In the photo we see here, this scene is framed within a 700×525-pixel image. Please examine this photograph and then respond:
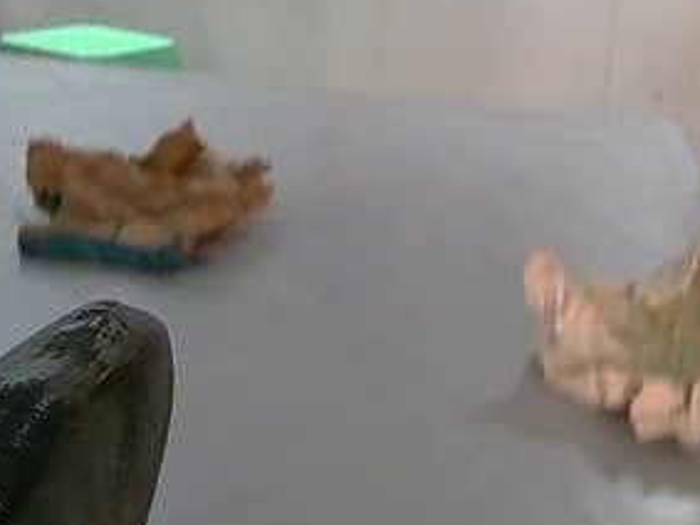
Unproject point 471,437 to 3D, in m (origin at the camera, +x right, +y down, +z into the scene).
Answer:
(0.047, 0.068, 0.386)

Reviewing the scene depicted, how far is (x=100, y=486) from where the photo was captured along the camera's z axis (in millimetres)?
78

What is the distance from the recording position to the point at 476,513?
33.9cm

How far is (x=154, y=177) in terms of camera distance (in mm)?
582

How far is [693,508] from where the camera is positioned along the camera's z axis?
1.135 feet

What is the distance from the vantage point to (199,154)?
0.616 meters

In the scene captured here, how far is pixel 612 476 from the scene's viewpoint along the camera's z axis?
0.363m

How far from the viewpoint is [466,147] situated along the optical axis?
0.817m

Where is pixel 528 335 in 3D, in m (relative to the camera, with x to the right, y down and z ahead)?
(0.085, 0.036, 0.475)

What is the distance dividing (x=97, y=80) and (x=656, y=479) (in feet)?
2.294

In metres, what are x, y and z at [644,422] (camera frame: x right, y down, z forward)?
(0.115, 0.063, 0.386)

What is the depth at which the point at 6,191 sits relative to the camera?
61.7cm

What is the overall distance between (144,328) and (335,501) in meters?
0.258

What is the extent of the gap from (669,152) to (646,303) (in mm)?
430

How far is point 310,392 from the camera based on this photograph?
413 millimetres

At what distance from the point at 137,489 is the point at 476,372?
0.357 meters
